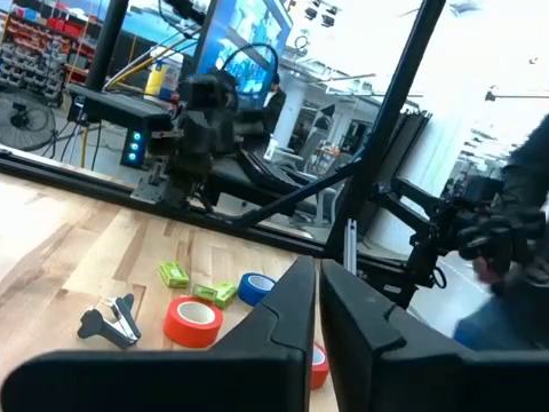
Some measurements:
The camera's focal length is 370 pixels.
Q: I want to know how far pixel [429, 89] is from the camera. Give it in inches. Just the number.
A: 157.5
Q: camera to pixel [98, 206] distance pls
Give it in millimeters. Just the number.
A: 608
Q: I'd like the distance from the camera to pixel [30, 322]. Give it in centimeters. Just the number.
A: 33.2
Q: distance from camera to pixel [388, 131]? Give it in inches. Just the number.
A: 29.8
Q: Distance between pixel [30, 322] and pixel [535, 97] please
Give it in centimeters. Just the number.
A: 441.8
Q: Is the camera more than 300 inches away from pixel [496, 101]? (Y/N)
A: N
